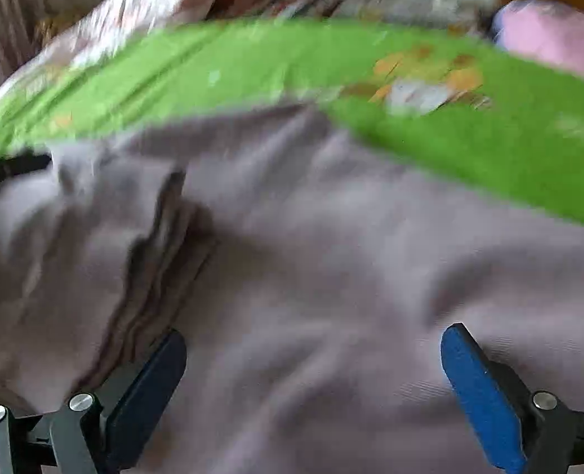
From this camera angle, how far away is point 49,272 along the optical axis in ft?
0.439

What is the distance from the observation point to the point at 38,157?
0.187 meters

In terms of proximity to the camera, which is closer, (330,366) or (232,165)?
(330,366)

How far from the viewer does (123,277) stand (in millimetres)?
138

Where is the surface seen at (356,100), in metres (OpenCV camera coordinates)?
(0.049, -0.107, 0.251)

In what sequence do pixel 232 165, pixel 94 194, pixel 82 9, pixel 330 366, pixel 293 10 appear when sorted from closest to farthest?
pixel 330 366 < pixel 94 194 < pixel 232 165 < pixel 293 10 < pixel 82 9

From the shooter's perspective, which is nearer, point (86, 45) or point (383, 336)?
point (383, 336)

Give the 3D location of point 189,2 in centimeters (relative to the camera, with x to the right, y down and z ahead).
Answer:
(-34.6, -75.7, 89.1)

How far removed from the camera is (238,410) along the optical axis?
12.7 cm

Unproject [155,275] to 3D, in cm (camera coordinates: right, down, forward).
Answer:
(-6.2, 1.7, 14.7)

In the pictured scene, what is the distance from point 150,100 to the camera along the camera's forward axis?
1.007 feet

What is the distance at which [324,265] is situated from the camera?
0.156 meters

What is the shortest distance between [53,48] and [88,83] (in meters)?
1.104

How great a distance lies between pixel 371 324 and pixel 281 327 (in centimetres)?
3.8

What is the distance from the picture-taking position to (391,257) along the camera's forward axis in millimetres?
151

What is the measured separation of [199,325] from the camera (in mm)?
152

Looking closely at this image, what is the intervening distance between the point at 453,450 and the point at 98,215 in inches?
7.39

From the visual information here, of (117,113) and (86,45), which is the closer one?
(117,113)

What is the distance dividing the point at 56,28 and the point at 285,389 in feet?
7.220

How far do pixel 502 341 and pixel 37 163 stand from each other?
0.288 metres

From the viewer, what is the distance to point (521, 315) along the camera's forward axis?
0.119 m

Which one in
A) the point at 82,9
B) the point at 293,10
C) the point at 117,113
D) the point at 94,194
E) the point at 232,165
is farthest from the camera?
the point at 82,9

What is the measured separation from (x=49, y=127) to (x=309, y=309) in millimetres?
401
